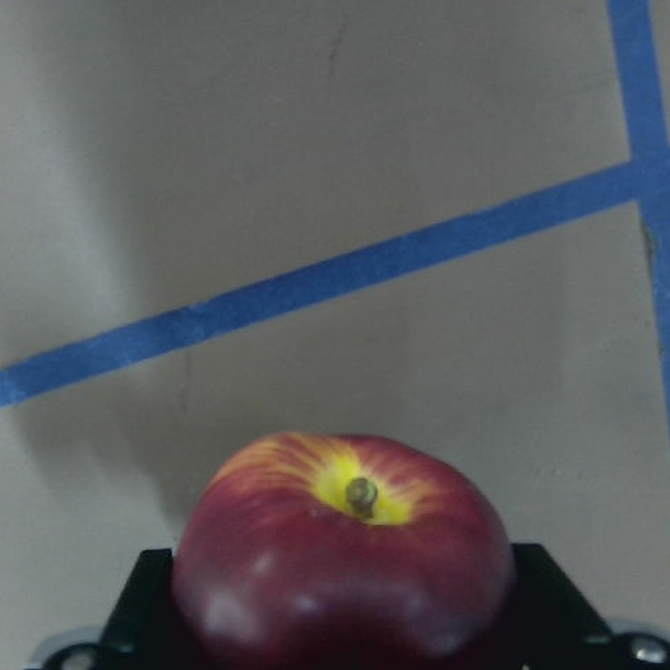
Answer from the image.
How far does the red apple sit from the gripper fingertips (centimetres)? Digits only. 4.8
